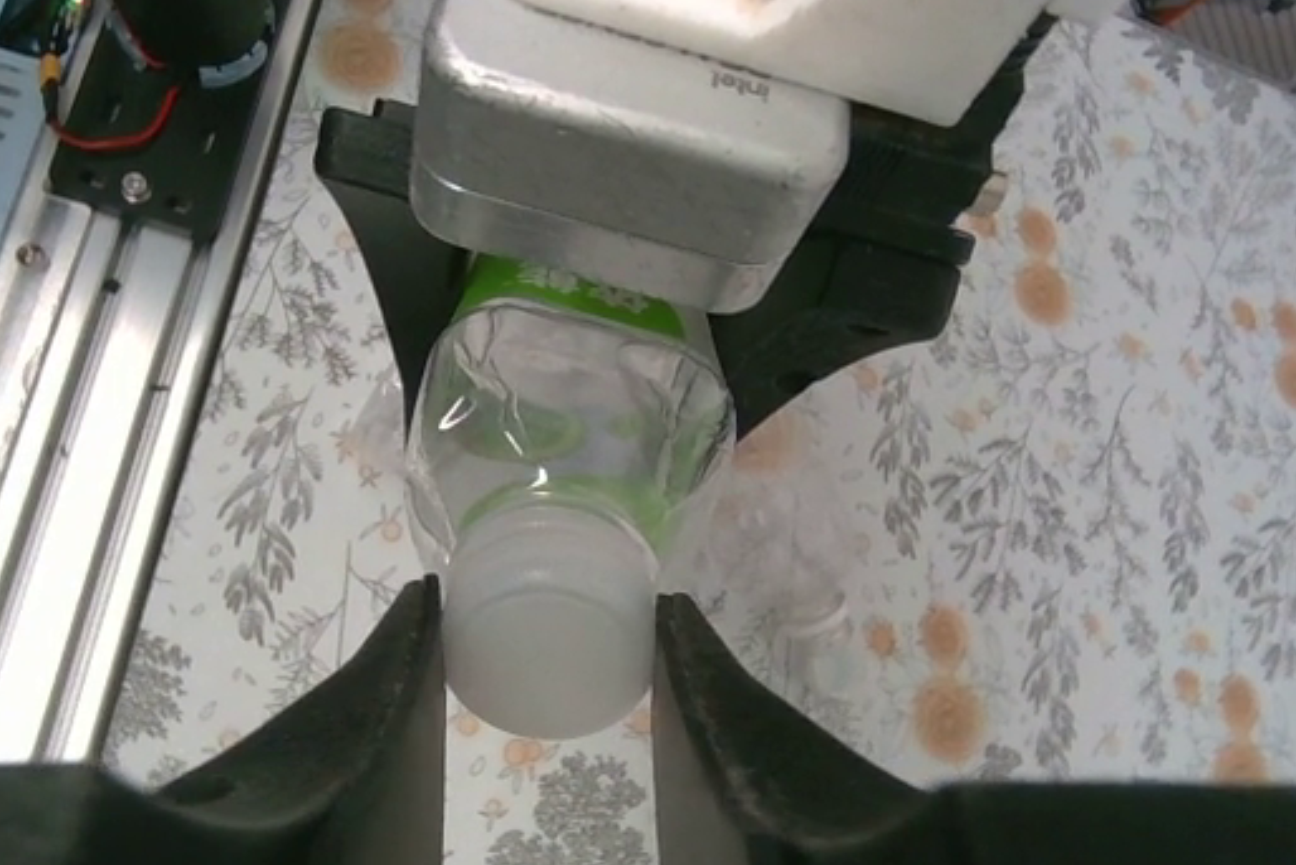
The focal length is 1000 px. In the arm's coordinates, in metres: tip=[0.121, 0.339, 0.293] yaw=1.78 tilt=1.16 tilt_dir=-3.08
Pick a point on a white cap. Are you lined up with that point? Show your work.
White cap: pixel (550, 583)
Spot straight below the gripper: (558, 612)
Offset right in the picture ≈ -0.007 m
Offset up in the picture ≈ 0.000 m
Picture right, in the arm's axes = (cos(yaw), sin(yaw)) = (cos(1.78), sin(1.78)) = (-0.208, 0.978)
Picture up, in the arm's axes = (-sin(yaw), cos(yaw)) = (-0.978, -0.208)
Move = offset right · picture right + offset up · picture up = -0.007 · (-0.208, 0.978) + 0.000 · (-0.978, -0.208) = (0.001, -0.007) m
New position = tip + move = (0.121, 0.339) + (0.001, -0.007) = (0.122, 0.332) m
Length of the move = √(0.001² + (-0.007)²) = 0.007 m
Lined up (within 0.02 m)? 0.007 < 0.02, so yes
